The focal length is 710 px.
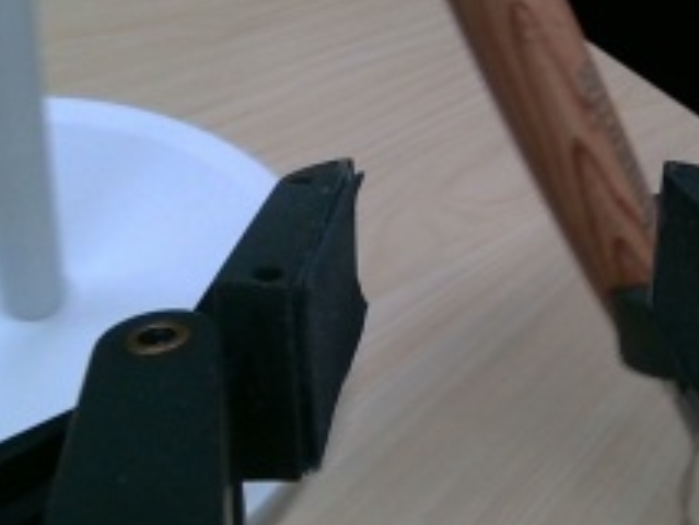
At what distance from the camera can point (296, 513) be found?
0.234 metres

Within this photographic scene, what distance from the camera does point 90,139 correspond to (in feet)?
1.016

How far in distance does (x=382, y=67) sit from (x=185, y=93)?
0.374 feet

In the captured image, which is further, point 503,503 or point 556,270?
point 556,270

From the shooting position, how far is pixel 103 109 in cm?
32.1

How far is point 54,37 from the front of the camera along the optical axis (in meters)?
0.366

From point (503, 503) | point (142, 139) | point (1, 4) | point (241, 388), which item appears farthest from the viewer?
point (142, 139)

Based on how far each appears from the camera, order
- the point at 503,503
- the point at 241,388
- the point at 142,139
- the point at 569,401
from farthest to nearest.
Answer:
the point at 142,139 → the point at 569,401 → the point at 503,503 → the point at 241,388

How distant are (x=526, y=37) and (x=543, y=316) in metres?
0.187

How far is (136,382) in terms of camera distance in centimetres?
7.0

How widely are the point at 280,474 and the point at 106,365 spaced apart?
0.080ft

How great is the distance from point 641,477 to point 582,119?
17.6 centimetres

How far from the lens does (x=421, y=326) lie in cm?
29.1

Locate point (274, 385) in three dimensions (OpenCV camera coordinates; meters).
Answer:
(-0.008, 0.013, 0.082)

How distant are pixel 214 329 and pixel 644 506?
0.760 ft

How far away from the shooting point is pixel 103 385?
0.070 metres

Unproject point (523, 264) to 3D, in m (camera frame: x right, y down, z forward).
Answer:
(0.081, 0.001, 0.325)

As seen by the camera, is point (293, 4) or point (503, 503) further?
point (293, 4)

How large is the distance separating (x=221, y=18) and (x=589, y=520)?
320 millimetres

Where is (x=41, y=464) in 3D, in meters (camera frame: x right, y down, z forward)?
(-0.029, 0.019, 0.076)

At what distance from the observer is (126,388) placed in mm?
69

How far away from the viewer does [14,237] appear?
226 mm

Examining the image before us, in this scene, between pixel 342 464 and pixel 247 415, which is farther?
pixel 342 464
